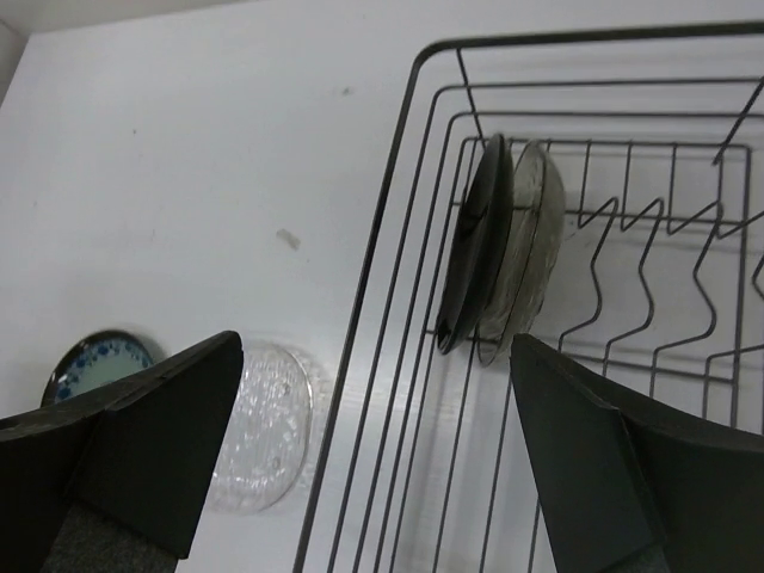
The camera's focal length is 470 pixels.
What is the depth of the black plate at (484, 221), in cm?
27.8
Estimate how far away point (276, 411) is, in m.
0.408
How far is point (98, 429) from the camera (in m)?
0.078
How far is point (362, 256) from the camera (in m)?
0.425
